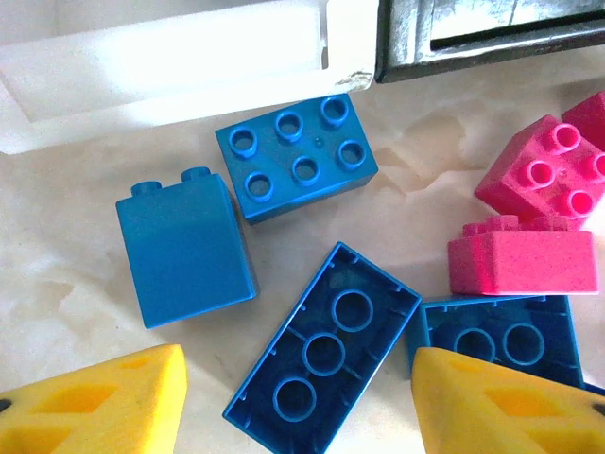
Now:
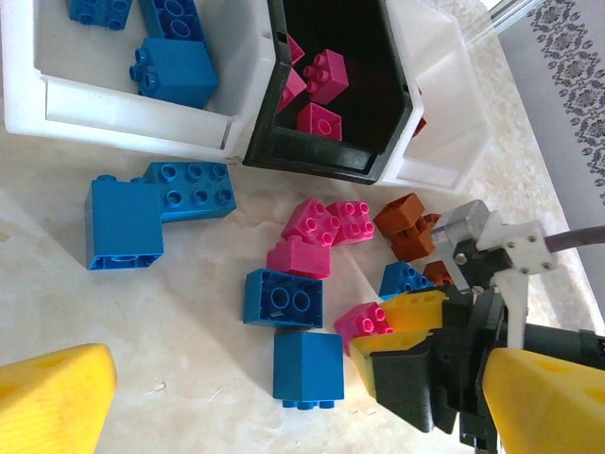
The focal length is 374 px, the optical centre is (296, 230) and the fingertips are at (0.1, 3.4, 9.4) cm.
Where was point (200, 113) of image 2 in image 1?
[261, 12]
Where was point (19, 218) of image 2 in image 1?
[77, 260]
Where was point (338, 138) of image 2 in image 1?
out of view
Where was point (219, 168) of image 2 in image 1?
[334, 105]
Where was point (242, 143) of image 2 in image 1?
[362, 42]
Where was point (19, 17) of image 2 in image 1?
out of view
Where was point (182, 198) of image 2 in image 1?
[273, 181]
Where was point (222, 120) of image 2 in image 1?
[309, 8]
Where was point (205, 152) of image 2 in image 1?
[300, 83]
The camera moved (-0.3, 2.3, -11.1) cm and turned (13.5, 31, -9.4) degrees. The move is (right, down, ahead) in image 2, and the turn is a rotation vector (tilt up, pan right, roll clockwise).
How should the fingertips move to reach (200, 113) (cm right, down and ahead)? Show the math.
Match in image 1: (261, 12)
Lens distortion: small
With the camera's turn undone = (261, 12) rotated by (-13.5, -31, 9.4) degrees = (76, 70)
Disparity in x = 76 - 200 = -124 px
Pixels from centre = 76 - 296 = -220 px
Depth = (focal length * move right - pixels from centre * move ahead) / disparity = (374 * (-0.3) - (-220) * (-11.1)) / (-124) = (-112.2 - 2442) / (-124) = -2554.2 / (-124) = 20.6 cm
Right of the camera = (x - centre x) * depth / focal length = (200 - 296) * 20.6 / 374 = -5.3 cm
Down from the camera = (y - centre y) * depth / focal length = (113 - 230) * 20.6 / 374 = -6.4 cm
Offset = (right, down, depth) - fingertips = (-5.3, -6.4, 20.6) - (0.1, 3.4, 9.4) = (-5.4, -9.8, 11.2) cm
If I closed now, would that point be between the fingertips? no
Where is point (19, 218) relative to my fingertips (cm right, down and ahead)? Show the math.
Match in image 1: (77, 260)
Lens distortion: small
With the camera's turn undone = (77, 260) rotated by (-13.5, -31, 9.4) degrees = (-439, 322)
Disparity in x = -439 - 19 = -458 px
Pixels from centre = -439 - 296 = -735 px
Depth = (focal length * move right - pixels from centre * move ahead) / disparity = (374 * (-0.3) - (-735) * (-11.1)) / (-458) = (-112.2 - 8158.5) / (-458) = -8270.7 / (-458) = 18.1 cm
Right of the camera: about -13.6 cm
Down from the camera: about -0.6 cm
Offset = (right, down, depth) - fingertips = (-13.6, -0.6, 18.1) - (0.1, 3.4, 9.4) = (-13.7, -4.0, 8.7) cm
If I closed now, would that point be between the fingertips? no
